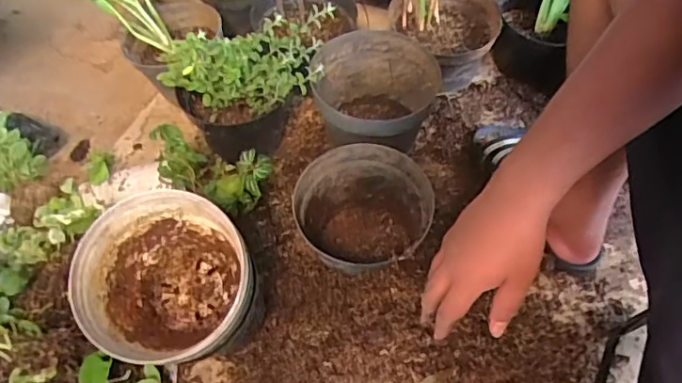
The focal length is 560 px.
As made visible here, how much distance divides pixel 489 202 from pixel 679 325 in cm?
17.2

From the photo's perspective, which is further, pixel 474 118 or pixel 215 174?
pixel 474 118

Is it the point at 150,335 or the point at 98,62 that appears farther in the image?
the point at 98,62

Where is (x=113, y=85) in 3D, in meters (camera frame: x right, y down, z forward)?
(-0.419, -0.196, 1.059)

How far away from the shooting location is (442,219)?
0.832m

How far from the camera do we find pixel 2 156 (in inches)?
36.41

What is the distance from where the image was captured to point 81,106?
1.034 m

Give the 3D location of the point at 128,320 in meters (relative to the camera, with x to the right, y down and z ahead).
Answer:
(-0.241, 0.147, 0.645)

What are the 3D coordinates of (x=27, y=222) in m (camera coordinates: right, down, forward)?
(-0.481, 0.048, 0.883)

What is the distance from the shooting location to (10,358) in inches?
27.86

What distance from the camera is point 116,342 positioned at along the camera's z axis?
587 mm

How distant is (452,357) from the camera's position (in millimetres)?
592

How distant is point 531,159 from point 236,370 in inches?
18.56

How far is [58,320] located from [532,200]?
63.0cm

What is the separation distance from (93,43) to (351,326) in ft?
2.793

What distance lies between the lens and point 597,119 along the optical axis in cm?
44.2

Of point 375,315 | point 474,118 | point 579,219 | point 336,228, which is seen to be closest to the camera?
point 375,315

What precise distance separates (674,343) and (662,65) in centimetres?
21.4

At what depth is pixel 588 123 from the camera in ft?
1.464

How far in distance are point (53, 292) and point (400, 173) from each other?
498 millimetres

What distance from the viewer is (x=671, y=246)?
0.471 metres

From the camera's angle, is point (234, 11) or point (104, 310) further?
point (234, 11)

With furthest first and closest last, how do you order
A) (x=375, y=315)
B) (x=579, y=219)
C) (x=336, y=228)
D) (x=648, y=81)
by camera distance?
(x=336, y=228), (x=579, y=219), (x=375, y=315), (x=648, y=81)
